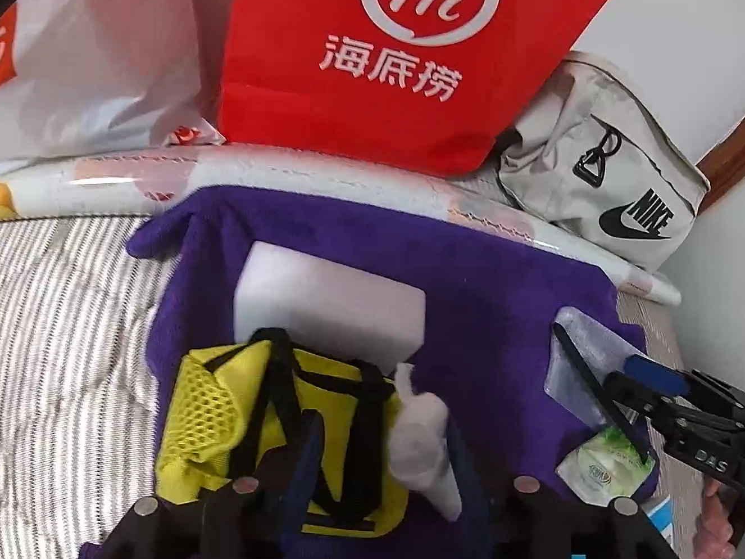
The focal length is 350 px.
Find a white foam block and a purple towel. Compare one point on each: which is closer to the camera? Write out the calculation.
White foam block: pixel (342, 312), depth ≈ 13.8 cm
Purple towel: pixel (495, 294), depth ≈ 24.8 cm
Compare the depths: 13.8 < 24.8
Closer to the camera: white foam block
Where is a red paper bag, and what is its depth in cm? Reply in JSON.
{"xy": [401, 53], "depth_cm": 17.0}
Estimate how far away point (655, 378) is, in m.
0.20
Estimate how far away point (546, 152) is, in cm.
26.3
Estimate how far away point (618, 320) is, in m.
0.26
